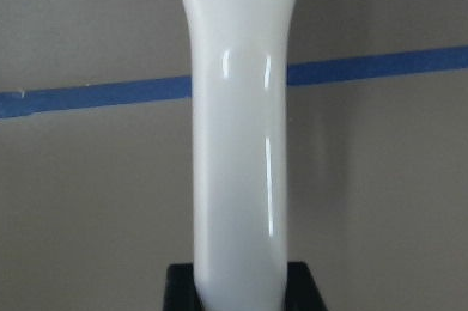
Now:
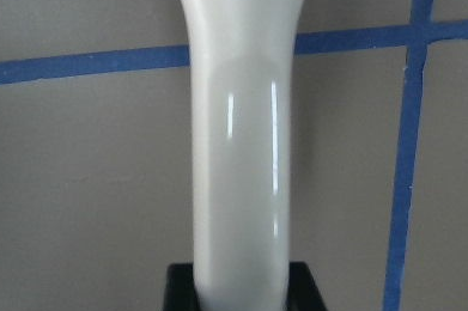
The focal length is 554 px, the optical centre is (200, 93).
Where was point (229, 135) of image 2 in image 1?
moved
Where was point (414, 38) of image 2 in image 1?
hidden
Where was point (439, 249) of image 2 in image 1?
hidden
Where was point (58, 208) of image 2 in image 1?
out of view
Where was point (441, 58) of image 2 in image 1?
hidden
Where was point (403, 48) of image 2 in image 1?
hidden
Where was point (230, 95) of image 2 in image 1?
moved
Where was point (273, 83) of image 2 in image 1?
moved
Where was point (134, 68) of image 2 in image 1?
out of view
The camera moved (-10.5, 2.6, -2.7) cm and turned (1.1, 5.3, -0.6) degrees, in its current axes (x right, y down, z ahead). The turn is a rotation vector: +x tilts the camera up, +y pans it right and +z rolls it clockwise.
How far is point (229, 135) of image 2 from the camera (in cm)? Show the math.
In image 1: it moved, so can't triangulate
Depth by eye ≈ 12.8 cm
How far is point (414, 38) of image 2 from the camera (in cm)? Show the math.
In image 1: hidden, so can't triangulate
Depth by eye ≈ 25.6 cm
